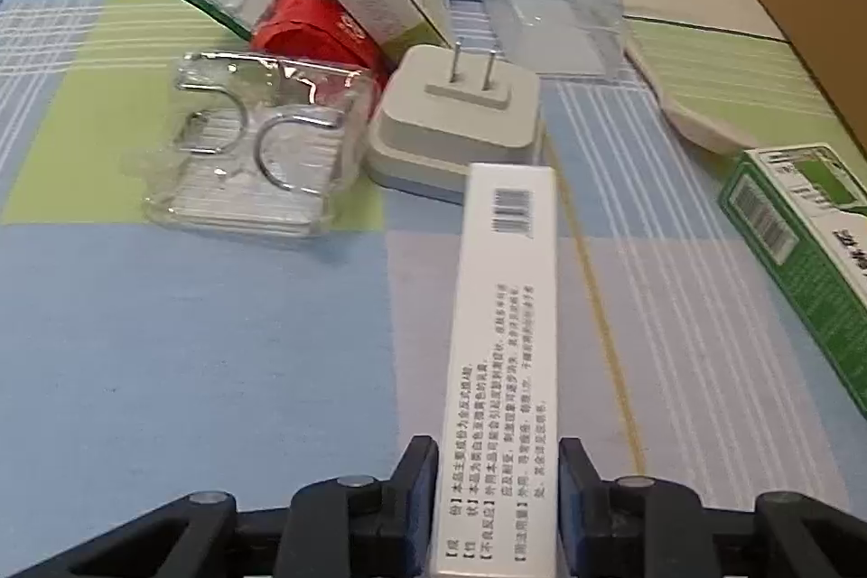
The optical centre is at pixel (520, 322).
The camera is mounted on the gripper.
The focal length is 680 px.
What is the 3D position of the white plug adapter relative to the camera, given as x, y, z in cm with axes x forward, y left, z up?
(23.8, 1.6, 6.5)
